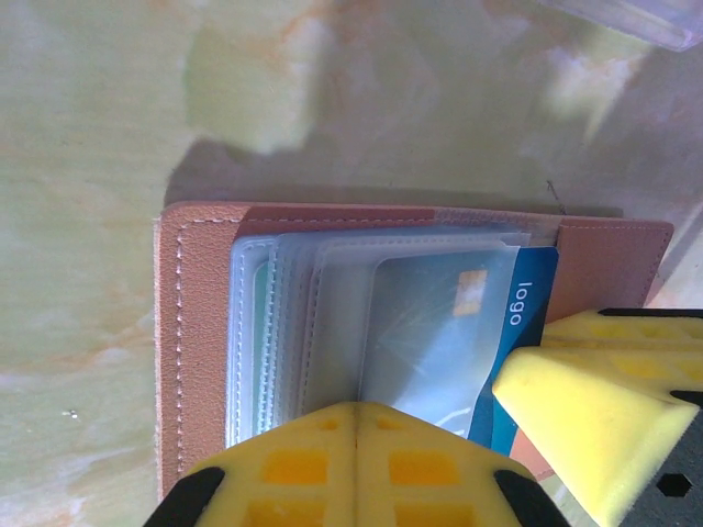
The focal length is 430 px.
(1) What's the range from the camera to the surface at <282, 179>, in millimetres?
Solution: 80 millimetres
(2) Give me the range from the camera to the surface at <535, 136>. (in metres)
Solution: 0.11 metres
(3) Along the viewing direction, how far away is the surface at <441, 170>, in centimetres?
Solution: 10 centimetres
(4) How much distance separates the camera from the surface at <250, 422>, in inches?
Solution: 3 inches
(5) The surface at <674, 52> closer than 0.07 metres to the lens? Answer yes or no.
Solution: no
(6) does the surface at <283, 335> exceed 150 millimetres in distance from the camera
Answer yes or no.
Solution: no
